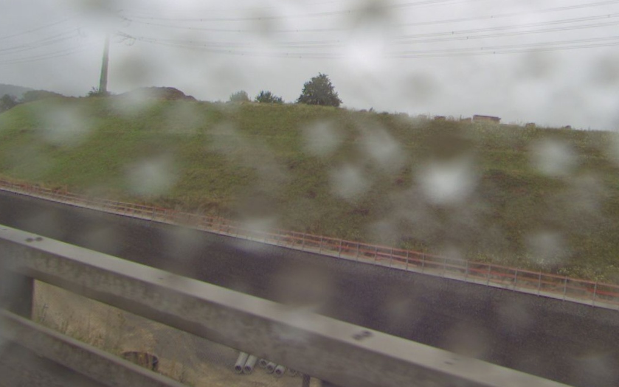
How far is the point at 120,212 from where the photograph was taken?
229 feet

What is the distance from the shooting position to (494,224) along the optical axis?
152 ft

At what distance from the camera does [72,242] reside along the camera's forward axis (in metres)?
76.1

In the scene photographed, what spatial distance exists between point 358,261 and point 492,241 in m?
10.4

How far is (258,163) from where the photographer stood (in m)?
71.4

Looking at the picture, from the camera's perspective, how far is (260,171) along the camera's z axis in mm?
69416

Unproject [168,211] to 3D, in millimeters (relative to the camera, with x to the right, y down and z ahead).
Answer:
(-15578, 1872, 69810)

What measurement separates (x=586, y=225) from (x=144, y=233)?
146ft

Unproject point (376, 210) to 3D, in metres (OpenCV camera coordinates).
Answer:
(6.14, 1.43, 54.19)

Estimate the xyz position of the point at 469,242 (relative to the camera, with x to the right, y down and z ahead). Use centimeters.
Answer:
(1255, 368, 4581)

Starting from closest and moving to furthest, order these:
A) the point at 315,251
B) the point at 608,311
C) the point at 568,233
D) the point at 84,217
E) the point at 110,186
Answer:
the point at 608,311 → the point at 568,233 → the point at 315,251 → the point at 84,217 → the point at 110,186

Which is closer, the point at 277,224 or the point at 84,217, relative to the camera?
the point at 277,224

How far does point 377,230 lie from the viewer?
2008 inches

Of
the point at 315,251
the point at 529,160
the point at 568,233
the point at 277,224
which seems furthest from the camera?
the point at 277,224

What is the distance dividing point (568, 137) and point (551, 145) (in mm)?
1991

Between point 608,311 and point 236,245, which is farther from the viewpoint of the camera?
point 236,245

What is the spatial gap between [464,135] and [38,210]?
56.8m

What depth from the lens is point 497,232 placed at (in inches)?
1796

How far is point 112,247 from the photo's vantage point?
229 feet

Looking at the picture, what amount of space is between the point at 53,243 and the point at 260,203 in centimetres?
3158

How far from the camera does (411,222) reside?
165 feet

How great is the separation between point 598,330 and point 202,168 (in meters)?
53.0

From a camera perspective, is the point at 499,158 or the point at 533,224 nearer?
the point at 533,224
